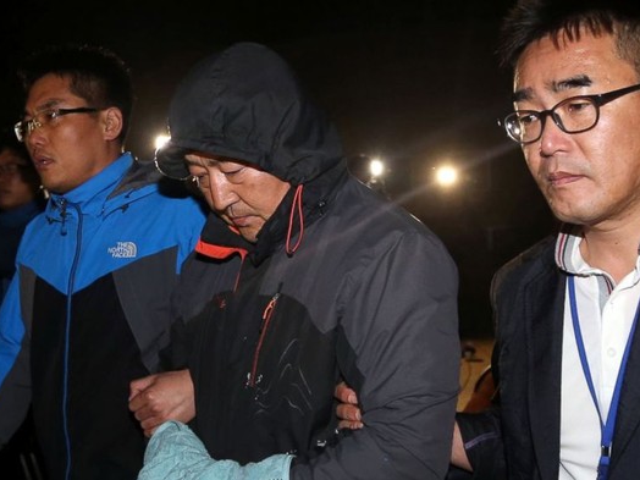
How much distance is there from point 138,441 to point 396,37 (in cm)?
1086

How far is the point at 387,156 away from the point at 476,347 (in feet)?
20.4

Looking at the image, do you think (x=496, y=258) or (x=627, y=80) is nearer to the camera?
(x=627, y=80)

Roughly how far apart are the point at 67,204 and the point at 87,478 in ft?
3.15

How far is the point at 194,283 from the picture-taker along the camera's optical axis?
6.08 ft

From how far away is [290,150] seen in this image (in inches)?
61.9

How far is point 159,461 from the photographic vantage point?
1.48 m

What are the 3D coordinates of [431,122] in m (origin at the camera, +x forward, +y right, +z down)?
(12.80, 2.24, -2.35)

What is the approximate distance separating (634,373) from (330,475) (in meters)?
0.70

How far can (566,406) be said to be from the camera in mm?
1543

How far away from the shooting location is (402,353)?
1357 millimetres

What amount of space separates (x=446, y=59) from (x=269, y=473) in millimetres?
11703

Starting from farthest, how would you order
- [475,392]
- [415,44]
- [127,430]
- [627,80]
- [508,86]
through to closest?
[415,44]
[475,392]
[127,430]
[508,86]
[627,80]

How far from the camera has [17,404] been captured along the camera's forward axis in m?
2.43

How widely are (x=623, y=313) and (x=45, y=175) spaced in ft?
6.60

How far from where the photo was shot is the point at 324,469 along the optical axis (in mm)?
1341

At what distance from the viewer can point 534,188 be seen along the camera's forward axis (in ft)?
42.1

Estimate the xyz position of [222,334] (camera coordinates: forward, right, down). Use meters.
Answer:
(1.65, -0.25, 0.24)

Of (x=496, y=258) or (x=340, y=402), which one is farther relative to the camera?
(x=496, y=258)

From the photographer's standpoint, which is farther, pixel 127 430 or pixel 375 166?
pixel 375 166

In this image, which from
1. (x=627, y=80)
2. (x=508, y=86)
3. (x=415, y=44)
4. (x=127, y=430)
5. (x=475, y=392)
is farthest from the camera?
(x=415, y=44)

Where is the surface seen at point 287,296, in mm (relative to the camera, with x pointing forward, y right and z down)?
(1530, -76, 133)

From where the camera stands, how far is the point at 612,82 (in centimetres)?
145
